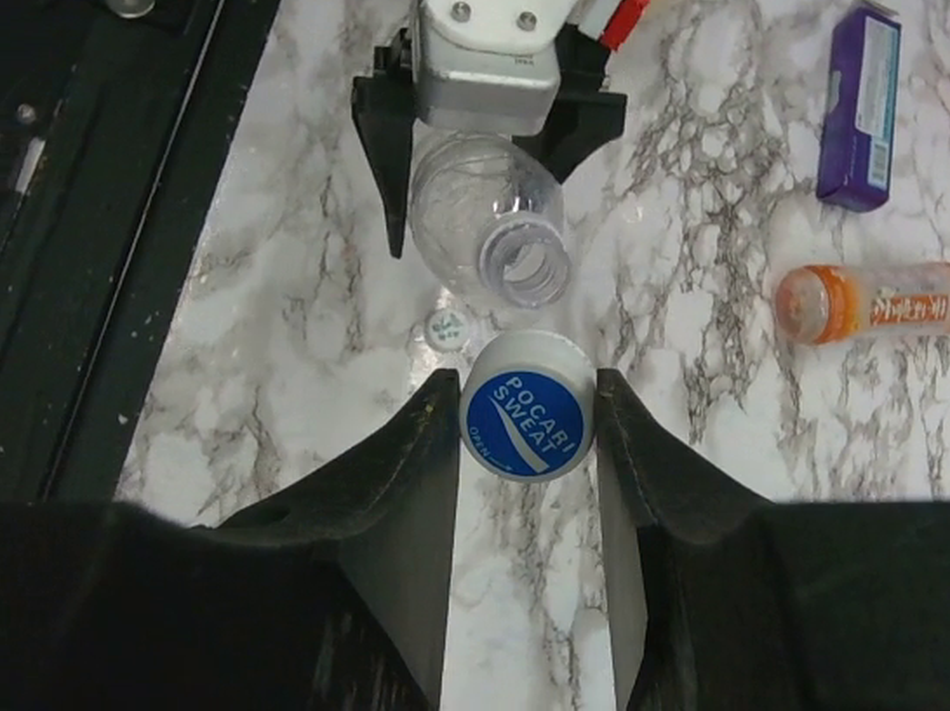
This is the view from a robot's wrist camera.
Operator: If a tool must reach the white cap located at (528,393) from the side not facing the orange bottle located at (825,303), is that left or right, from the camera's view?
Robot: left
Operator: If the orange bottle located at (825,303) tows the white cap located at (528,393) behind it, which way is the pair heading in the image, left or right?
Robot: right
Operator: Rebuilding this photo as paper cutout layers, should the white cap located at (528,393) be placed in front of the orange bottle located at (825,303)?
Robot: yes
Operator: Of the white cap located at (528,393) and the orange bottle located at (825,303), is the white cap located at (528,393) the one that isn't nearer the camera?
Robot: no
